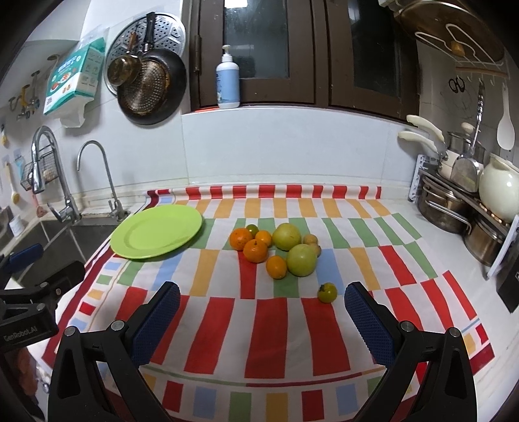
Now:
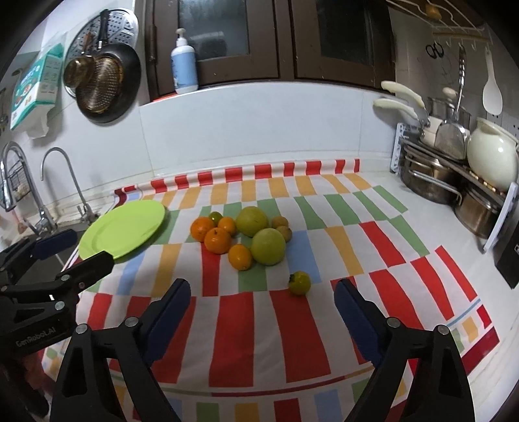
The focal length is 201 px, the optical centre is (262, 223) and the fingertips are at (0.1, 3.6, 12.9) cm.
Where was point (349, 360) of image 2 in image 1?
[366, 359]
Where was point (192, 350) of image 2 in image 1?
[229, 345]
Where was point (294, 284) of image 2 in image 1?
[324, 293]
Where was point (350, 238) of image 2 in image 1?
[370, 258]
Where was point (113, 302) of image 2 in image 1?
[147, 296]
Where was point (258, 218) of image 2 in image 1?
[293, 234]
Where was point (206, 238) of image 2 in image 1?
[246, 248]
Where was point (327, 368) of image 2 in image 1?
[347, 365]
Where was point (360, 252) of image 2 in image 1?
[378, 271]
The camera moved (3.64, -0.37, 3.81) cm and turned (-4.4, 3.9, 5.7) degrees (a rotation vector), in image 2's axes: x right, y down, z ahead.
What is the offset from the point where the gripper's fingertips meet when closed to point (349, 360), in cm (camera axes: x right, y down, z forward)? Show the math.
In image 1: (366, 359)
Lens distortion: too large to triangulate
Depth by eye ≈ 15.4 cm
Right of the camera ≈ 8.8 cm
Down from the camera ≈ 13.8 cm
Offset = (right, down, depth) - fingertips = (8.8, 13.8, 15.4) - (0.1, 3.6, 12.9) = (8.7, 10.2, 2.5) cm
Would closing now pinch that exact spot? no
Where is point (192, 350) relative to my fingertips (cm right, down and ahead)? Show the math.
In image 1: (229, 345)
Lens distortion: too large to triangulate
Depth by eye ≈ 17.5 cm
Right of the camera ≈ -7.5 cm
Down from the camera ≈ 13.7 cm
Offset = (right, down, depth) - fingertips = (-7.5, 13.7, 17.5) - (0.1, 3.6, 12.9) = (-7.6, 10.1, 4.6) cm
Would closing now pinch that exact spot? no
